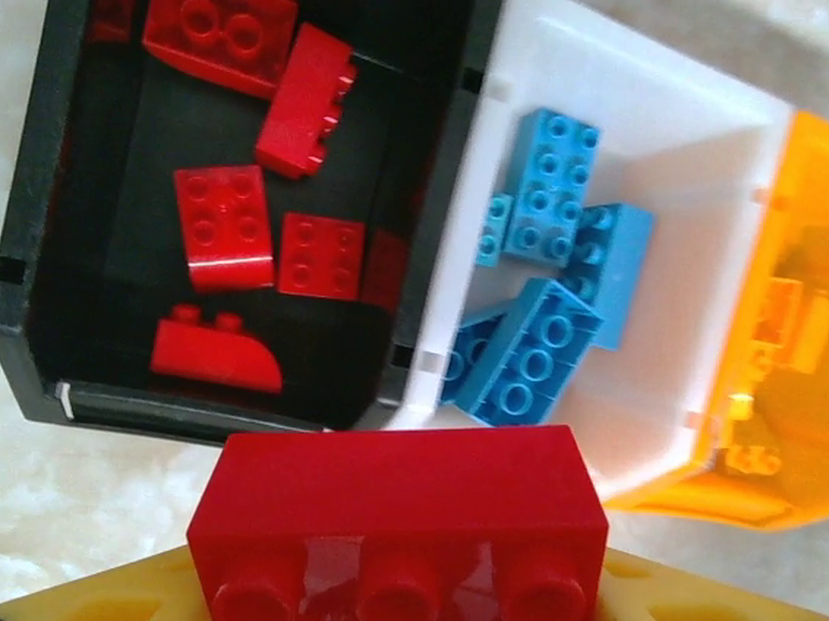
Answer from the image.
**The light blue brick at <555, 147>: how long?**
around 0.062 meters

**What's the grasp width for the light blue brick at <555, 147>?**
around 0.035 meters

